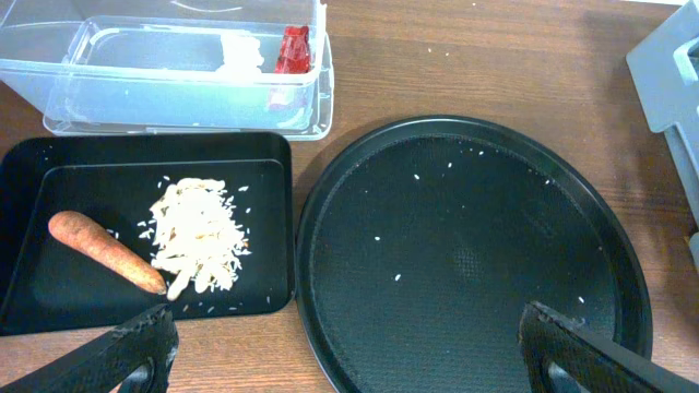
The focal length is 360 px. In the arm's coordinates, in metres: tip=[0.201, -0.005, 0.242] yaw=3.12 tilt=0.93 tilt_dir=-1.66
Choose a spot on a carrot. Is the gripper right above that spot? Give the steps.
Carrot: pixel (76, 230)
Spot straight below the gripper: (321, 359)
Error right in the picture ≈ -0.225 m
Error up in the picture ≈ 0.100 m
Picture right, in the arm's axes = (cos(yaw), sin(yaw)) = (cos(3.12), sin(3.12)) = (-1.000, 0.022)
Picture up, in the arm's axes = (-sin(yaw), cos(yaw)) = (-0.022, -1.000)
Move = error right * picture right + error up * picture up = -0.225 * (-1.000, 0.022) + 0.100 * (-0.022, -1.000) = (0.223, -0.105) m
Target = tip + move = (0.201, -0.005) + (0.223, -0.105) = (0.424, -0.110) m
Length of the move = sqrt(0.223^2 + (-0.105)^2) = 0.246 m
Lined up (within 0.02 m)? 0.246 >= 0.02, so no
